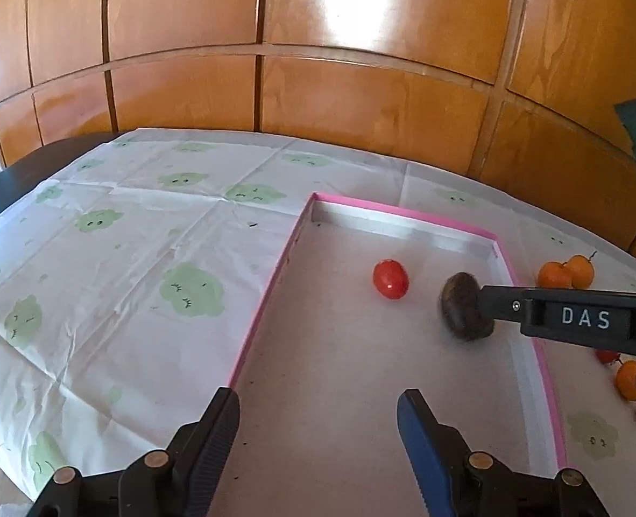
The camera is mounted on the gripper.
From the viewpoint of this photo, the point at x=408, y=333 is 22 cm away.
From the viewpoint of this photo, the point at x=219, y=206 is 34 cm away.
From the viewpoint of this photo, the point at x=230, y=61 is 50 cm away.
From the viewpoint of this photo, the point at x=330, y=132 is 53 cm away.
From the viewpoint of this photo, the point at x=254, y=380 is 18 cm away.
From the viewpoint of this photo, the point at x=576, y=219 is 47 cm away.
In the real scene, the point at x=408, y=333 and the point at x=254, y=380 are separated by 11 cm, point to point.
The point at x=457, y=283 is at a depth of 22 cm.
